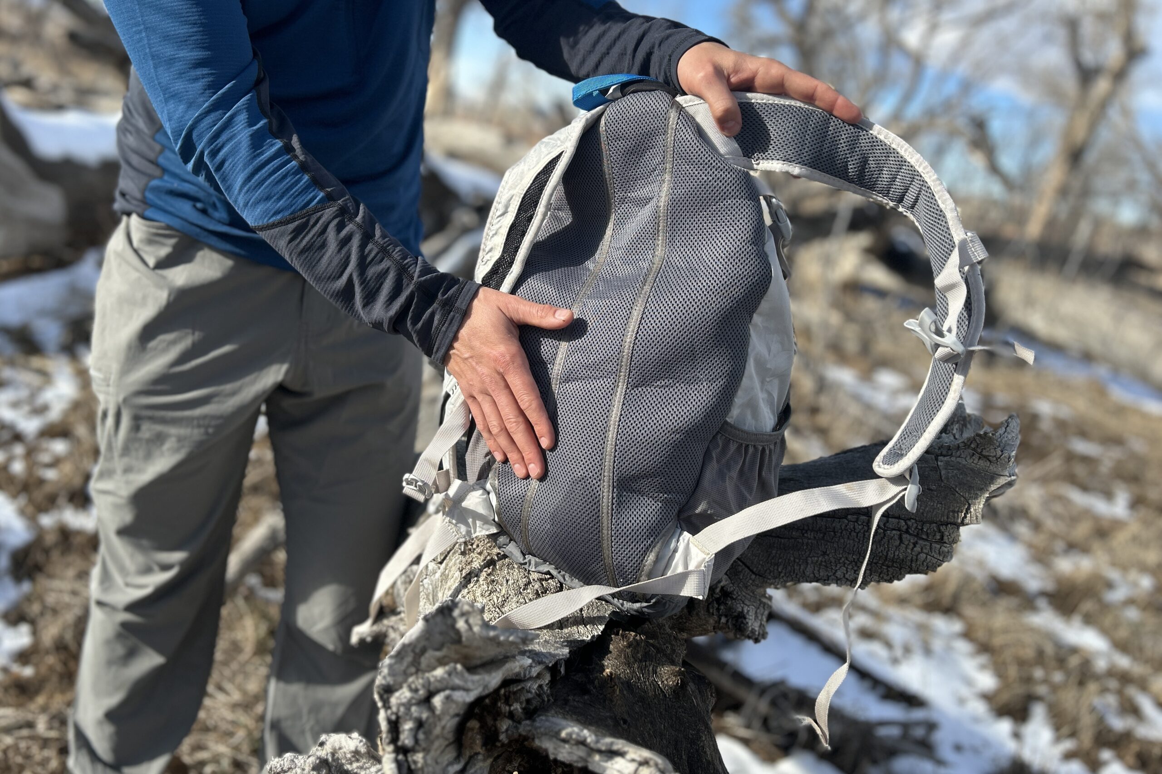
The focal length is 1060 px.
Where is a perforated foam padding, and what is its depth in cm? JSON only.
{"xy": [633, 336], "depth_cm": 102.8}
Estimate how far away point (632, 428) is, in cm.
102.7
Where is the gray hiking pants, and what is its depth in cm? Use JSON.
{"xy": [194, 477], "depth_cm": 128.6}
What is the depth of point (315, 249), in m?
1.011
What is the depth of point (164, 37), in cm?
99.5
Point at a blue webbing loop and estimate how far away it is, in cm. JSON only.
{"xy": [601, 86], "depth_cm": 110.8}
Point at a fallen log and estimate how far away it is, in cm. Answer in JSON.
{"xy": [631, 659], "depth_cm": 106.4}
